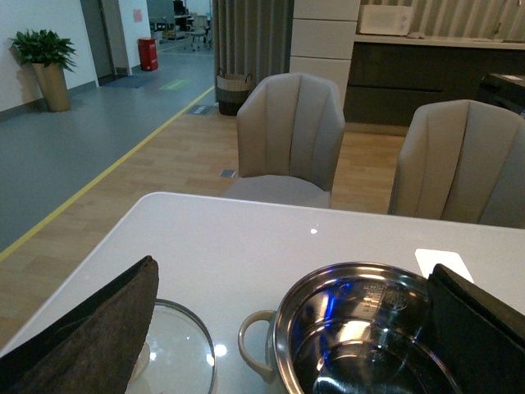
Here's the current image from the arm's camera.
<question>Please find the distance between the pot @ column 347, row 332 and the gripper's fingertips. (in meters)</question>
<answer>0.370 m.</answer>
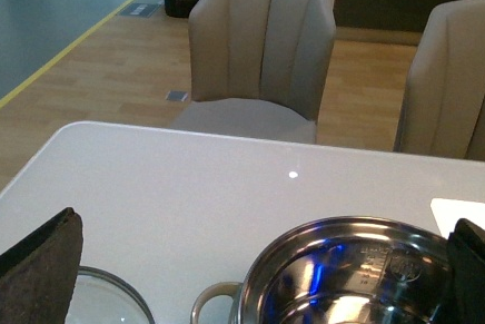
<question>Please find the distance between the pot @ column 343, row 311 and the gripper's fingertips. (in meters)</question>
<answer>0.370 m.</answer>
